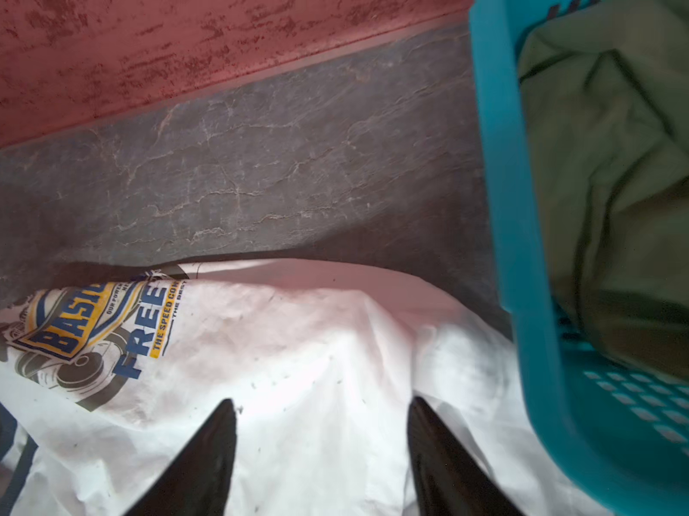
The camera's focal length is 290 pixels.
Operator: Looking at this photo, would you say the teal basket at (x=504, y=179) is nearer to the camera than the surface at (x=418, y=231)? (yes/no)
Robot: Yes
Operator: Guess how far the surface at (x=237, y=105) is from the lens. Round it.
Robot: 31cm
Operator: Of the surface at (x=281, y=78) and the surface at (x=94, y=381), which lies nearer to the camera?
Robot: The surface at (x=94, y=381)
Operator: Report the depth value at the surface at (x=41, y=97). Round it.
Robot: 36cm
